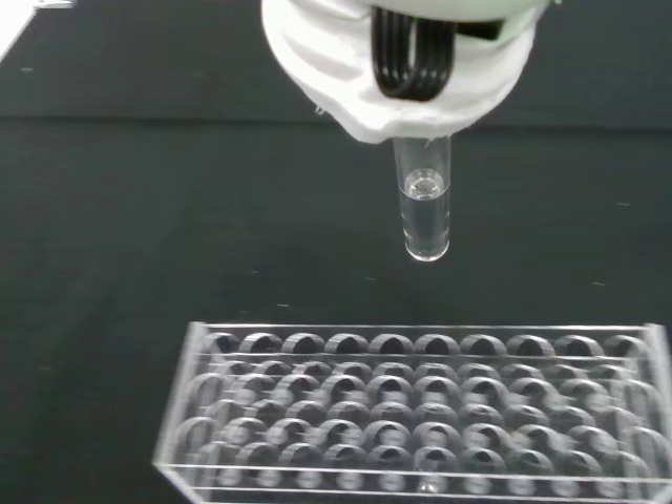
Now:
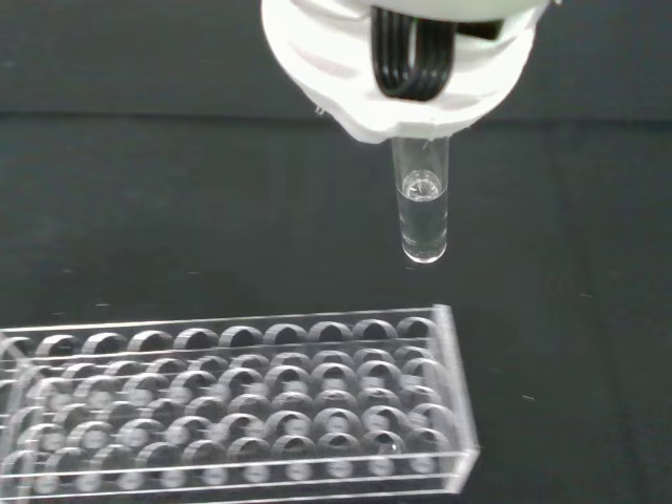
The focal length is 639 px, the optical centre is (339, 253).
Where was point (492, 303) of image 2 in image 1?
out of view
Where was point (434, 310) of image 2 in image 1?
[643, 329]
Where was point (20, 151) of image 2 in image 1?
[204, 157]
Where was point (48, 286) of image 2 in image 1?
[235, 285]
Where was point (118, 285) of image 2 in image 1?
[299, 287]
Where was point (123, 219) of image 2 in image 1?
[301, 224]
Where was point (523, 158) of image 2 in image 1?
out of view
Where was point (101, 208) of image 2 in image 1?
[280, 212]
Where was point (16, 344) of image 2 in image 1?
[218, 340]
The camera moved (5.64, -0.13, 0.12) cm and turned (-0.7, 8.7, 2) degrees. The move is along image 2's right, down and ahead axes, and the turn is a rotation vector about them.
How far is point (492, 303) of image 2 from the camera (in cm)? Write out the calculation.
Same point in image 1: out of view, so can't triangulate
Estimated depth ≈ 43.5 cm
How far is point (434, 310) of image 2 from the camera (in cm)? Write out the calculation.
Same point in image 1: (643, 329)
Lens distortion: small
With the camera's turn undone = (643, 329) rotated by (0.7, -8.7, -2) degrees = (533, 309)
Parallax in x = 533 − 434 = 99 px
Pixels from centre = 533 − 339 = 194 px
Depth = (focal length × move right − pixels from centre × move ahead) ÷ parallax = (639 × 5.64 − 194 × 0.12) ÷ 99 = (3603.96 − 23.28) ÷ 99 = 3580.68 ÷ 99 = 36.2 cm
